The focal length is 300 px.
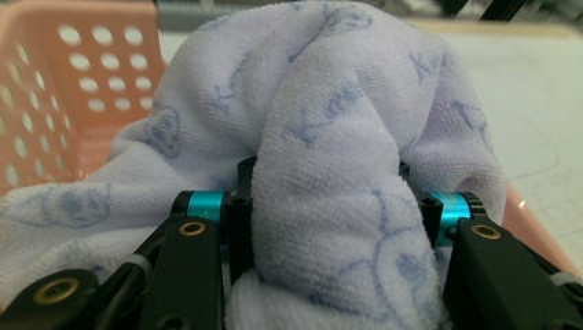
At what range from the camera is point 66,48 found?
0.529 feet

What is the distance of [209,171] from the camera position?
11.0 centimetres

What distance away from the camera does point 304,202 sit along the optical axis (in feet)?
0.231

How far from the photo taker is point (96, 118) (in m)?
0.198

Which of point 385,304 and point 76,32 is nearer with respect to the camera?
point 385,304

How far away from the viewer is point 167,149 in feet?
0.356

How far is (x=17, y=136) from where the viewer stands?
0.435ft

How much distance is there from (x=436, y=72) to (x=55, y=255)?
127 mm

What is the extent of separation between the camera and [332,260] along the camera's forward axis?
6.4cm

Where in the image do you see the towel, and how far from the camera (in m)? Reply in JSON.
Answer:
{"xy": [330, 206], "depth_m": 0.068}

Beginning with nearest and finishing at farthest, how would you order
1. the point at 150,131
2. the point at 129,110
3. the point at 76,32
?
the point at 150,131, the point at 76,32, the point at 129,110

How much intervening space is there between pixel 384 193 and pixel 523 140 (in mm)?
319

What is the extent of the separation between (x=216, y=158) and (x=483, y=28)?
20.85 inches

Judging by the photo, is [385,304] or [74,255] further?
[74,255]

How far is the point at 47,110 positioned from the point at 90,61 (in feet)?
0.117

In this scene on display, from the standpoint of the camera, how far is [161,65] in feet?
0.601

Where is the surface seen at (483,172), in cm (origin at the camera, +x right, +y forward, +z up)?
(6.1, 9.4, -0.2)

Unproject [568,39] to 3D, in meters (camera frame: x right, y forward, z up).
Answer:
(0.473, 0.508, 0.215)
